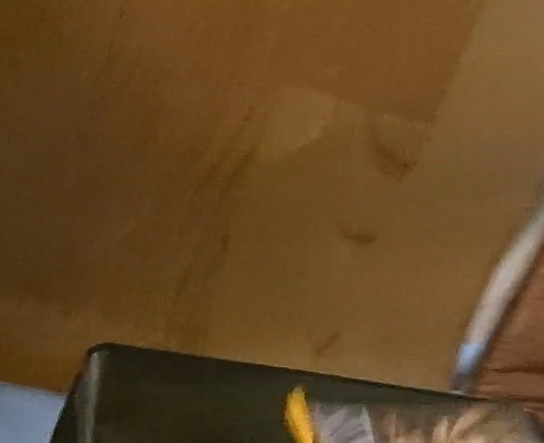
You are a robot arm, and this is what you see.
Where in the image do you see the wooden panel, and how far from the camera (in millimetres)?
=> x=197, y=73, 287 mm
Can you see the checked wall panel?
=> No
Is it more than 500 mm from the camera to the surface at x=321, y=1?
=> No
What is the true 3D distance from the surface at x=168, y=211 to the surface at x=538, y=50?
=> 216 mm
